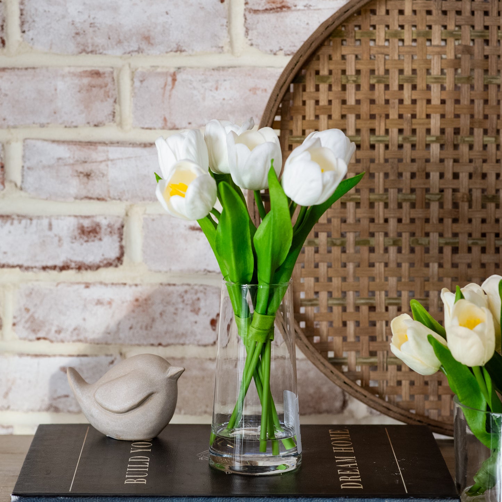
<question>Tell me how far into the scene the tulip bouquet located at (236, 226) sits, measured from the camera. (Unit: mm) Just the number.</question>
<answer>672</answer>
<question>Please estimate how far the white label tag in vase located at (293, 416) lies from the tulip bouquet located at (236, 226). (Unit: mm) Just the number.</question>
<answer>162</answer>
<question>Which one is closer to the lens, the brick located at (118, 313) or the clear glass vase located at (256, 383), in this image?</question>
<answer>clear glass vase</answer>
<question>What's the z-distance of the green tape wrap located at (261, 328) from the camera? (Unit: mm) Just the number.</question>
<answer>688</answer>
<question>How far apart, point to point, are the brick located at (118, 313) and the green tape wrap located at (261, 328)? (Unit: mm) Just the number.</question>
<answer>262</answer>
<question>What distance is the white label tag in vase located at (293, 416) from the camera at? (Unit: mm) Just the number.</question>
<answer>712</answer>
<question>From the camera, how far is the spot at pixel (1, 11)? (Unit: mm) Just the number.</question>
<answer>882</answer>
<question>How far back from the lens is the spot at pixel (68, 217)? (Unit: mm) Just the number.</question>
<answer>897</answer>
